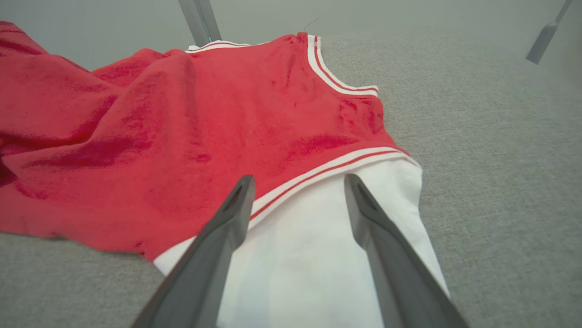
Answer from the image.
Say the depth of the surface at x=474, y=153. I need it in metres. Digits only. 0.154
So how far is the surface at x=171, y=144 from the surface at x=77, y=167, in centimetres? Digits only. 7.6
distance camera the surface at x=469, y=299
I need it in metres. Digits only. 0.102
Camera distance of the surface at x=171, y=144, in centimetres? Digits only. 16.8
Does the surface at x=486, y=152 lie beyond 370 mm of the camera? No.
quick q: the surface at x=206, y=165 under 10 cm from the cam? No.
